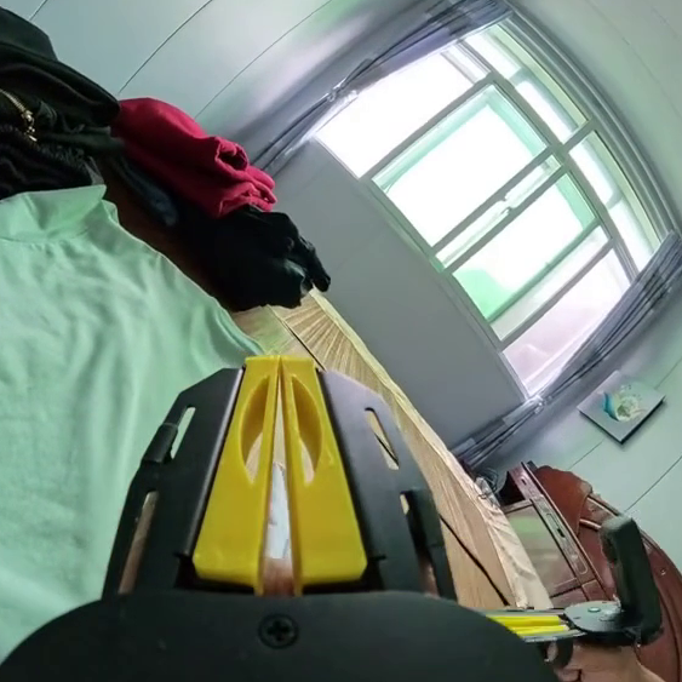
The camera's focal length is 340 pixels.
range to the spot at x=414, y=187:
2.57 metres
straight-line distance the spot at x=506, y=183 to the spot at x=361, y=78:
1.41 metres
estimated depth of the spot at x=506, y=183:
2.50 metres
